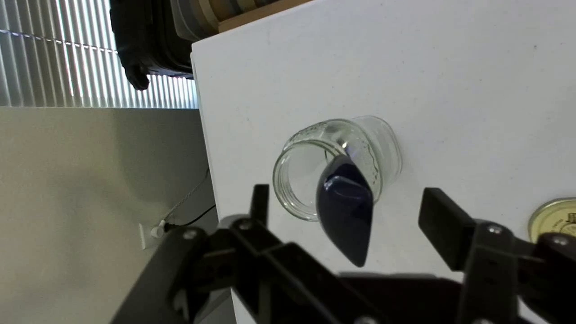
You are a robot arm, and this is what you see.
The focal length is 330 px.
point (228, 200) depth from viewpoint: 20 inches.
point (135, 254) depth from viewpoint: 34 inches.
point (110, 99) depth from viewpoint: 35 inches.
point (384, 27) depth from viewpoint: 14 inches.
point (557, 21) depth from viewpoint: 11 inches.
